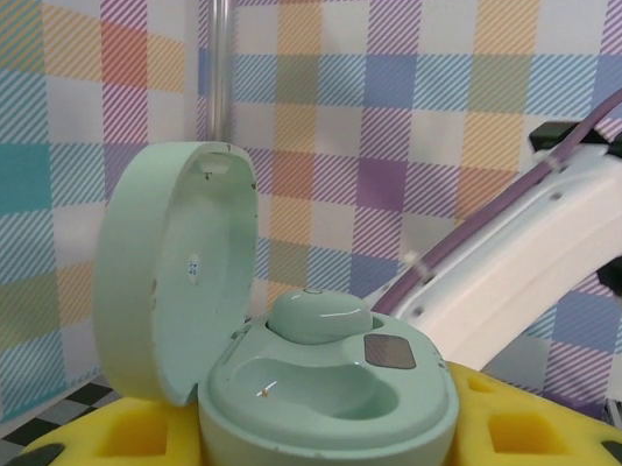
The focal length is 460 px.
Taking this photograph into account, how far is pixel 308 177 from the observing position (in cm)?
86.6

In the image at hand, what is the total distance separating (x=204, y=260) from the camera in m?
0.086

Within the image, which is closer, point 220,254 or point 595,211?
point 220,254

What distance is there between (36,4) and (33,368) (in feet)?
1.582

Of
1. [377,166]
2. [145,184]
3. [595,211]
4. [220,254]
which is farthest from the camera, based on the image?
[377,166]

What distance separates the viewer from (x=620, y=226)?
0.223 metres

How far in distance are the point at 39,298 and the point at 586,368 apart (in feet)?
2.692

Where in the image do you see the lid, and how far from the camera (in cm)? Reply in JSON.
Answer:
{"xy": [176, 279], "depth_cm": 7.5}

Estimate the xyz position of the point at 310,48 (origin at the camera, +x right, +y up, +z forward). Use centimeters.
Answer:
(-0.1, 33.4, 81.9)

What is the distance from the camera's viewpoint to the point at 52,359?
2.202 ft

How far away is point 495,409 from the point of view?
7.0 centimetres

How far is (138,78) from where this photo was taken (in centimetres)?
73.7

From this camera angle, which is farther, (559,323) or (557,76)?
(559,323)

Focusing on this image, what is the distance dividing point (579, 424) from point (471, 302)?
0.154m

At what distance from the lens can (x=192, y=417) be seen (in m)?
0.071

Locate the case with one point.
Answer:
[323, 408]

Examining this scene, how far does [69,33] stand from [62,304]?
0.380 metres

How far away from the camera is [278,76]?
0.854 metres

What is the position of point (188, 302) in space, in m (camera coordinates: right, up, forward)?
(-0.021, -0.012, 0.078)
